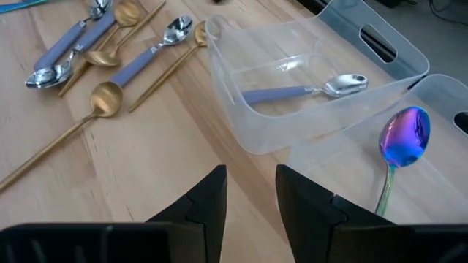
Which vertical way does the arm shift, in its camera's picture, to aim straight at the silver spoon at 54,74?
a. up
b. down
a
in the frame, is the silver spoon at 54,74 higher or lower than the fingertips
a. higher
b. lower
a
